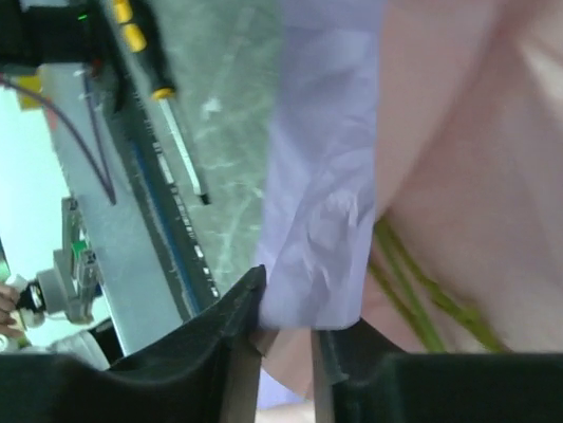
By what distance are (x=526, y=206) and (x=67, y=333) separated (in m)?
1.232

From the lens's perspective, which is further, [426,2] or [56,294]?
[56,294]

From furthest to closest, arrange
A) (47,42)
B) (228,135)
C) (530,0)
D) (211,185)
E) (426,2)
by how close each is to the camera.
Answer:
(47,42), (211,185), (228,135), (426,2), (530,0)

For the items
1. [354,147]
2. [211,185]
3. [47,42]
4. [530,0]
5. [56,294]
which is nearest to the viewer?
[530,0]

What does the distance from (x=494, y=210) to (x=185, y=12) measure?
28.2cm

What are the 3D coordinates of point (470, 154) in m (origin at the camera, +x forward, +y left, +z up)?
(0.169, -0.071, 0.021)

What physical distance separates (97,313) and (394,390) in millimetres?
1224

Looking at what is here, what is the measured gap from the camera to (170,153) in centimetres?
44.2

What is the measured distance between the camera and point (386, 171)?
7.83 inches

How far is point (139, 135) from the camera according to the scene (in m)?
0.505

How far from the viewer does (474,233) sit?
175mm

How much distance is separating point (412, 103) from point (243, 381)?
133 millimetres

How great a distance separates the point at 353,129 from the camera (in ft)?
0.721

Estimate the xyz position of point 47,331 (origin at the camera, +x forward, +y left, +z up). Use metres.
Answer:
(1.148, 0.578, -0.297)

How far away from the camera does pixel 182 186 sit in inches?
17.12

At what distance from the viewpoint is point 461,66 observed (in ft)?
0.531

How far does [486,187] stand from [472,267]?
0.033m

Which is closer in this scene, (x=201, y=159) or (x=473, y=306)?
(x=473, y=306)

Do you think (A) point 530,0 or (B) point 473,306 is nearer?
(A) point 530,0

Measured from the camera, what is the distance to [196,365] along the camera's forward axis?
7.1 cm

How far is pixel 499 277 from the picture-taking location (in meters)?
0.170

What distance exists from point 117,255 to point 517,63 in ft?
2.198

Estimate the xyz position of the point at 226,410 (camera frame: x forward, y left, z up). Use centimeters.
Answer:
(7.1, 0.9, -3.1)
